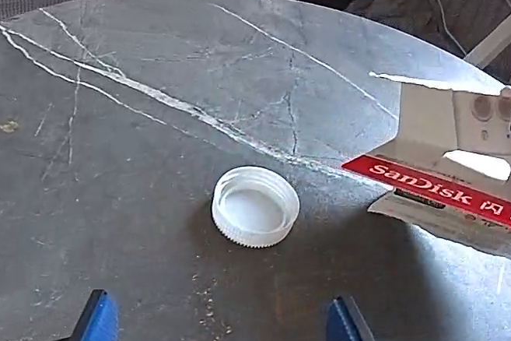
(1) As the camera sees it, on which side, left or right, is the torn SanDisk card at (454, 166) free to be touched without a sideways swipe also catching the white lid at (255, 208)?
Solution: Right
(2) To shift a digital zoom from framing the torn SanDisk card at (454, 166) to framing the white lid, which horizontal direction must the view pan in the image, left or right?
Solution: Left
